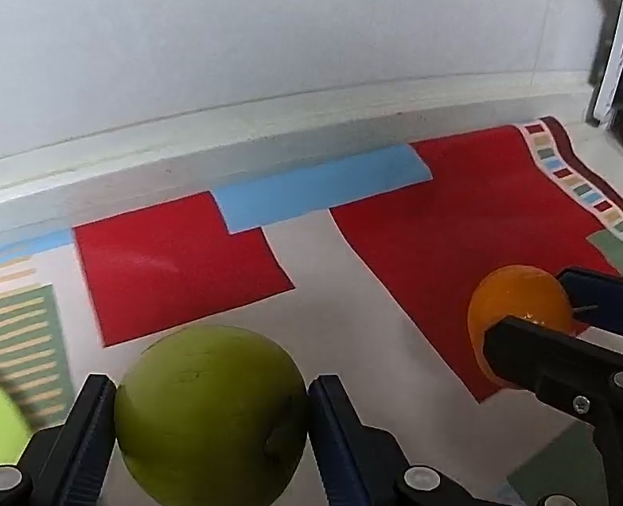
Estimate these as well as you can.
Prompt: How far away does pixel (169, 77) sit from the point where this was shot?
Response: 0.265 m from the camera.

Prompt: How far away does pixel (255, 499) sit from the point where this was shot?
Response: 0.099 m from the camera.

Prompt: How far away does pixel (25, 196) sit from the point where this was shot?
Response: 0.243 m from the camera.

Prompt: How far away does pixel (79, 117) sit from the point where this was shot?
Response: 0.250 m from the camera.

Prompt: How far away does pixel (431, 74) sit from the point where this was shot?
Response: 0.372 m from the camera.

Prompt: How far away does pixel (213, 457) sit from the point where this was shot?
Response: 0.093 m from the camera.

